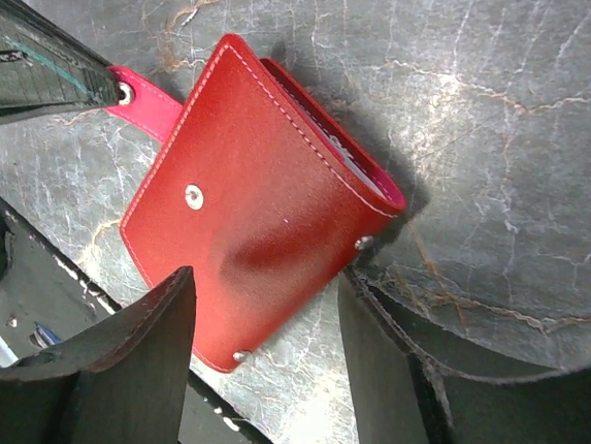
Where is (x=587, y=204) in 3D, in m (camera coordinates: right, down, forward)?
(0.071, -0.004, 0.111)

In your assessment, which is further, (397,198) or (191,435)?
(191,435)

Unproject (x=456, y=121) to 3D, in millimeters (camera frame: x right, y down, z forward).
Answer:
(44, -28, 125)

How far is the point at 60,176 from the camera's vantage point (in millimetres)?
257

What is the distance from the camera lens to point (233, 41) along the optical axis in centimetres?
13.7

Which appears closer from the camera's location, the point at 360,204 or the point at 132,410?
the point at 132,410

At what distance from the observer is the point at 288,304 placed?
0.487 ft

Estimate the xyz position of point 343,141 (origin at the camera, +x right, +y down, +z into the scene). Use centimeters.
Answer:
(1.5, -2.5, 14.2)

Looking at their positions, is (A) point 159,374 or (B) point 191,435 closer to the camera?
(A) point 159,374

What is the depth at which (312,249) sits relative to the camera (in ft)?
0.45

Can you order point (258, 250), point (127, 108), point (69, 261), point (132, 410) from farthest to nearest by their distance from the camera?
point (69, 261)
point (127, 108)
point (258, 250)
point (132, 410)

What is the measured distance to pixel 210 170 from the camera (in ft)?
0.50

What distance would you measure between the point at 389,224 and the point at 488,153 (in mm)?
35

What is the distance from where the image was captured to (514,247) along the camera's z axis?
12.2 centimetres

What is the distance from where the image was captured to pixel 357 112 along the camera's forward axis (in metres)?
0.14

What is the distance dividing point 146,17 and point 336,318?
150 millimetres

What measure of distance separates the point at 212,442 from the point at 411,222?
153mm

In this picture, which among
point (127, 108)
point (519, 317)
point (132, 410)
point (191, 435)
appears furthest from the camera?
point (191, 435)

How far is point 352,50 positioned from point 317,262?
0.07 meters

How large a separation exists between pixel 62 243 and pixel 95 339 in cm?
21.4

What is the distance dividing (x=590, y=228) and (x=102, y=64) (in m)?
0.17

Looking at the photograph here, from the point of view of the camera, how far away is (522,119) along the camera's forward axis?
0.12 meters

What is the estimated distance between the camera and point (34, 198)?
283 millimetres
